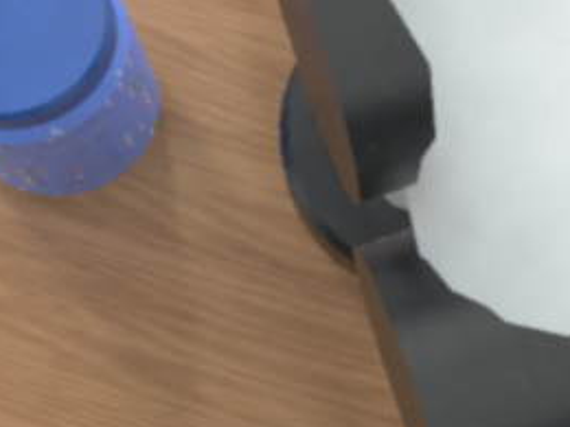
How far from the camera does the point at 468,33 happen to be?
0.303 meters

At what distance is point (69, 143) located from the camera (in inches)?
18.42

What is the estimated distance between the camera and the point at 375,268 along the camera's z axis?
374 millimetres

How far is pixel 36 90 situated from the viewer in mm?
439

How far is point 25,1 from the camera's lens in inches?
17.60

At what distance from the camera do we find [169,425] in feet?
1.673

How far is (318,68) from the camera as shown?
0.342 meters

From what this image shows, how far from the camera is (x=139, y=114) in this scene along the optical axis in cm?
50.1
